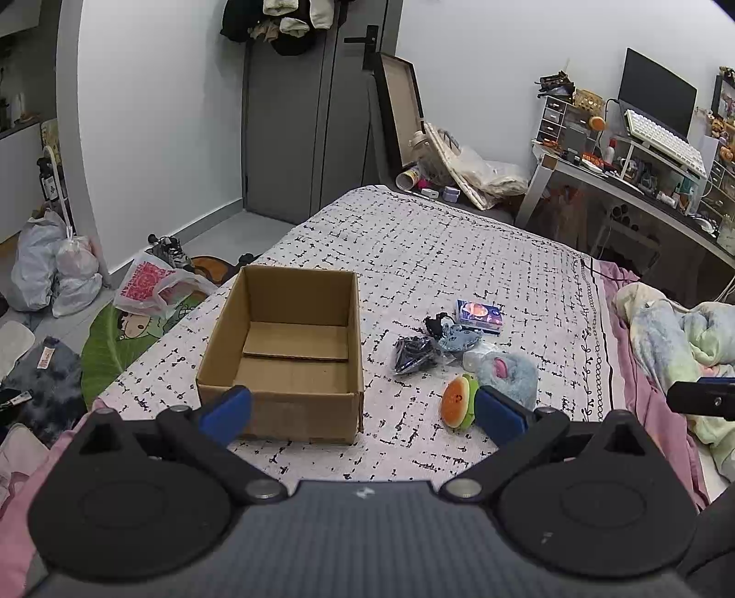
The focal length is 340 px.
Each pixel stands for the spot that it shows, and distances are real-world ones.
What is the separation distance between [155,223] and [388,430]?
4.672 ft

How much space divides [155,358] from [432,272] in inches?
19.12

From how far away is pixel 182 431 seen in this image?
0.077 metres

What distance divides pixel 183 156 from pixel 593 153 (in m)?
1.672

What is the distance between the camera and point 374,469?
32.1cm

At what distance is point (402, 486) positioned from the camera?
0.061 m

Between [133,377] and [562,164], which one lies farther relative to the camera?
[562,164]

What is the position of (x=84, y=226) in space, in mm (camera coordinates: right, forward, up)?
(-1140, 1013, 324)

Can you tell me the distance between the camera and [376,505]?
0.055 meters

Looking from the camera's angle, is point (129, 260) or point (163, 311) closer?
point (163, 311)

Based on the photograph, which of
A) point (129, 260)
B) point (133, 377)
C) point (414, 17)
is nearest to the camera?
point (133, 377)

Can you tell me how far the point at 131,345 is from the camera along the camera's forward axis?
3.116 feet

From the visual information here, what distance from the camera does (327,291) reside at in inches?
17.97

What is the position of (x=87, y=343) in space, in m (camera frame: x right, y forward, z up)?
(-0.974, 0.907, -0.132)

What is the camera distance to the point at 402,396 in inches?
16.02

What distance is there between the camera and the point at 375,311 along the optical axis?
0.529 metres

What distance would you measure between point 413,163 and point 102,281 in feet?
4.418

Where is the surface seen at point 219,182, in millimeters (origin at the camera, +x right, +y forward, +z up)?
(-756, 1586, 645)

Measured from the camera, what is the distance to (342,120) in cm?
136.8

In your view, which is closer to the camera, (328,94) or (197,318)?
(197,318)

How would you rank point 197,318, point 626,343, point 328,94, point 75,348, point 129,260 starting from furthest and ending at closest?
point 328,94
point 129,260
point 75,348
point 626,343
point 197,318

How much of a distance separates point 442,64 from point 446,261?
95.5 centimetres

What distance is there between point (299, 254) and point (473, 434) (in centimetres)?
44.0
